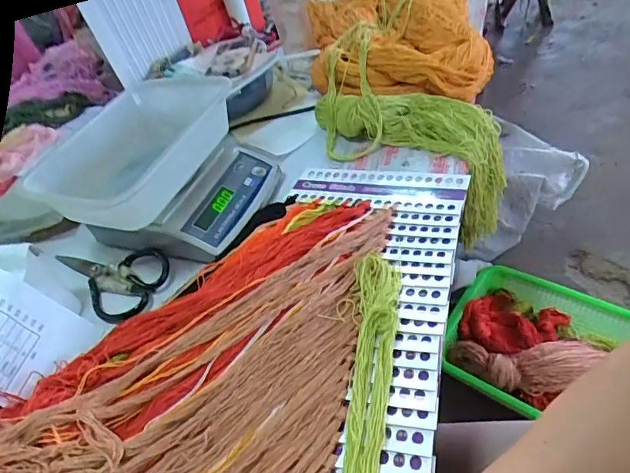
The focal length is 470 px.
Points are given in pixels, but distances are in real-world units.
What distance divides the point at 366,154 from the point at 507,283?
0.59 meters

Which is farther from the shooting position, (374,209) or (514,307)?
(514,307)

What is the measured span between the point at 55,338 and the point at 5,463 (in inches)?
6.58

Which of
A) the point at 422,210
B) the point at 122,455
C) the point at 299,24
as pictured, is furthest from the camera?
the point at 299,24

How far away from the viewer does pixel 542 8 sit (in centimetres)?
232.6

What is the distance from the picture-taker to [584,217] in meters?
1.36

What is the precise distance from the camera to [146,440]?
1.338ft

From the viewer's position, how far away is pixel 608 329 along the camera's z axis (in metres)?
1.00

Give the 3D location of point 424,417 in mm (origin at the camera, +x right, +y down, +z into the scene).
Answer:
(95, 156, 404)

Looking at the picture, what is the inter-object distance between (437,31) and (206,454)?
723 mm

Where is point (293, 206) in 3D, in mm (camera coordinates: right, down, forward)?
(-29, -40, 637)

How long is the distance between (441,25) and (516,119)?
1079 mm

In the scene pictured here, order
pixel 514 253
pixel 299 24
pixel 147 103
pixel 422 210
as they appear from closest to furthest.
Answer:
pixel 422 210 → pixel 147 103 → pixel 299 24 → pixel 514 253

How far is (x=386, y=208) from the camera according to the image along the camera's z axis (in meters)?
0.60

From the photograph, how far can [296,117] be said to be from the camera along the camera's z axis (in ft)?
2.66

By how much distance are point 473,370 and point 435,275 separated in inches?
21.73

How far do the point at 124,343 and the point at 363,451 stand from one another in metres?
0.27

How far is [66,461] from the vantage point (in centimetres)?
39.5

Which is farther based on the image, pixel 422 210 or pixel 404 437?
pixel 422 210

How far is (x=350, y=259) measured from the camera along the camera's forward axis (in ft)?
1.73

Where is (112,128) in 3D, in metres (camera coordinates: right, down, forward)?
(-0.304, -0.162, 0.700)

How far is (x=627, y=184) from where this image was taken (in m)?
1.39

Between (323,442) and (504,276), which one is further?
(504,276)
